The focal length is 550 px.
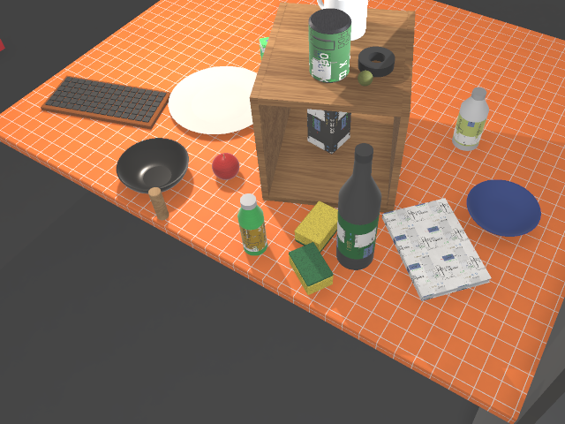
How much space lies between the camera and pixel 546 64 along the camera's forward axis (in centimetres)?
146.2

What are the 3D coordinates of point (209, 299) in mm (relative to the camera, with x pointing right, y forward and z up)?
(-276, 2125, -330)

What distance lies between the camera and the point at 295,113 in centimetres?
136.8

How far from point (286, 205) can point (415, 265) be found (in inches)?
12.13

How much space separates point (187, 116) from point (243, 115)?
13.7 cm

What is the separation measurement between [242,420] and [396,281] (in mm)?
1002

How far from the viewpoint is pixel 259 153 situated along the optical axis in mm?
1105

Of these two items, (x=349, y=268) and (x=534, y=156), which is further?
(x=534, y=156)

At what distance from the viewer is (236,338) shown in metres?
2.02

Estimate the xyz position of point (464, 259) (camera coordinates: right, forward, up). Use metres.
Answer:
(0.361, 1.081, -0.093)

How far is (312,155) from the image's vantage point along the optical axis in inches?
50.33

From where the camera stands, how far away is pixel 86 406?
6.224ft

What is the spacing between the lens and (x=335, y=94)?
99.1 centimetres

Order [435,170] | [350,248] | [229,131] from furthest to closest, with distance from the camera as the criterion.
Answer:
[229,131], [435,170], [350,248]

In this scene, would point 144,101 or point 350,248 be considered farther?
point 144,101

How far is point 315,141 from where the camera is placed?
4.221ft

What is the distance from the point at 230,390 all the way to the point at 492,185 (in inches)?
45.80

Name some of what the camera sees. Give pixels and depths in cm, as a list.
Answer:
- plate [214,100]: 143.0 cm
- book [435,249]: 109.9 cm
- ball [365,78]: 98.0 cm
